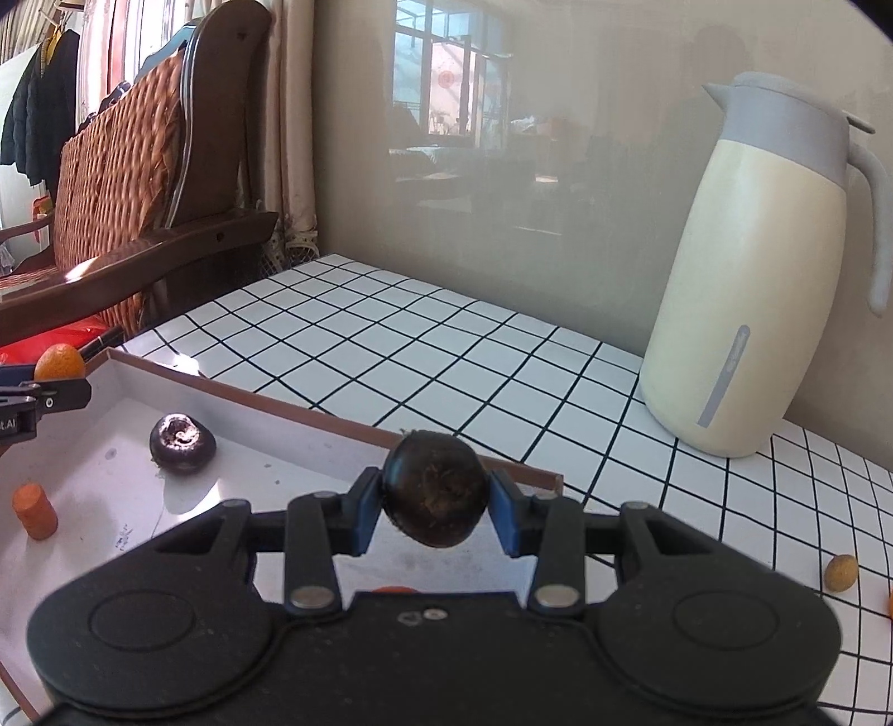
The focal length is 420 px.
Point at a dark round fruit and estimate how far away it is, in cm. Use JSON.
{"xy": [434, 492], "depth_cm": 12.1}
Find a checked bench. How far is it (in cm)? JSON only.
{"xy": [425, 347], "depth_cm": 35.9}
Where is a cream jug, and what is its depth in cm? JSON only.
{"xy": [754, 280], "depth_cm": 19.4}
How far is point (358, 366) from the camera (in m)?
0.330
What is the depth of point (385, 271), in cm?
55.3
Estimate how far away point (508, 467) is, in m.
0.189
